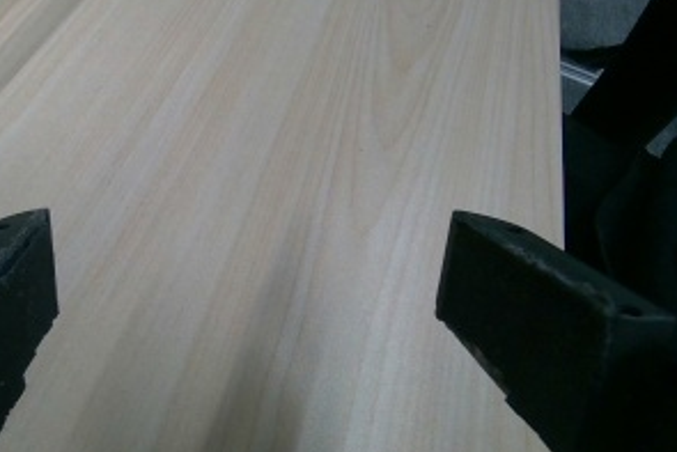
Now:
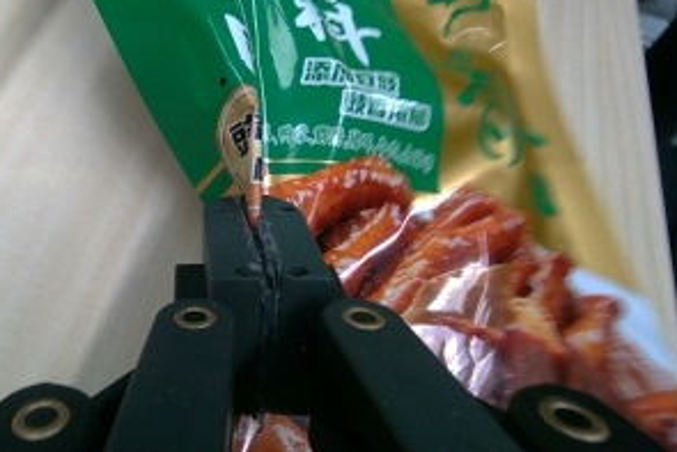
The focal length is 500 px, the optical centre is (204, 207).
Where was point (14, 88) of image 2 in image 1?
[82, 10]
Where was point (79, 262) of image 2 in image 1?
[124, 120]
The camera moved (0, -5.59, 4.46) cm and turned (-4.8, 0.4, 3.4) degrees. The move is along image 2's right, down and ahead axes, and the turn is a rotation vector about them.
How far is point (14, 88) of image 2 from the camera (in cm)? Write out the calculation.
Same point in image 1: (82, 10)
Lens distortion: small
Corrected for the turn = (82, 10) rotated by (4.8, -0.4, -3.4) degrees = (60, -32)
Shift in y = -32 - 88 = -120 px
Pixels from centre = -32 - 207 = -239 px
Depth = (focal length · move down - pixels from centre · move ahead) / shift = (500 · (-5.59) - (-239) · 4.46) / (-120) = (-2795 - (-1065.94)) / (-120) = -1729.06 / (-120) = 14.4 cm
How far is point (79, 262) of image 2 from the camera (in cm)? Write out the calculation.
Same point in image 1: (124, 120)
Lens distortion: small
Corrected for the turn = (124, 120) rotated by (4.8, -0.4, -3.4) degrees = (113, 81)
Shift in y = 81 - 262 = -181 px
Pixels from centre = 81 - 207 = -126 px
Depth = (focal length · move down - pixels from centre · move ahead) / shift = (500 · (-5.59) - (-126) · 4.46) / (-181) = (-2795 - (-561.96)) / (-181) = -2233.04 / (-181) = 12.3 cm
